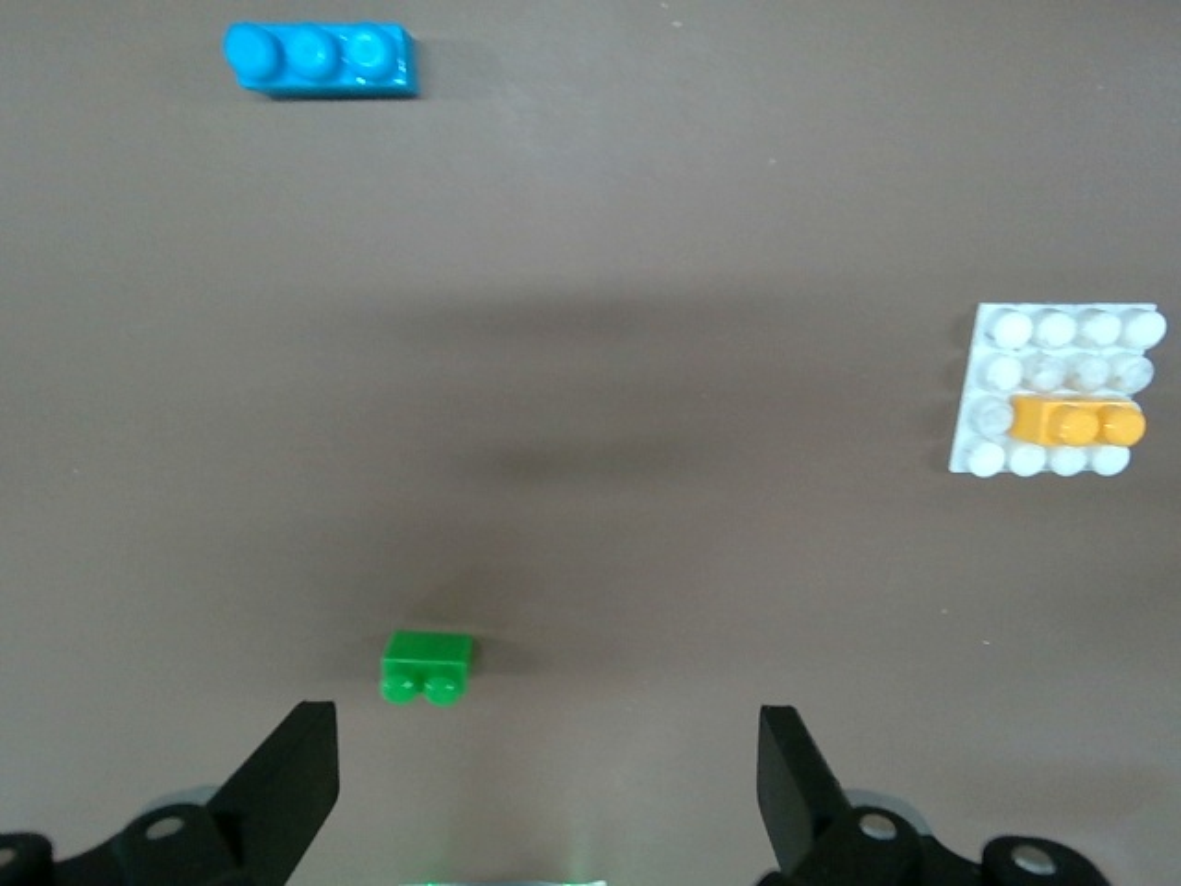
Query: In pixel coordinates, is x of the yellow block near column 1043, row 419 minus x of the longer blue three-stud brick near column 322, row 59 negative or positive? Answer in JSON.
Result: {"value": "positive"}
Query: Is it false or true that the longer blue three-stud brick near column 322, row 59 lies on the side of the yellow block near column 1043, row 419 opposite the right? Answer in JSON.
Result: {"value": "true"}
Query: If you pan a magnifier upward starting at the photo's bottom edge, which of the green brick near column 429, row 665 or the yellow block near column 1043, row 419 does it pass over first? Answer in JSON.
Result: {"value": "the green brick"}
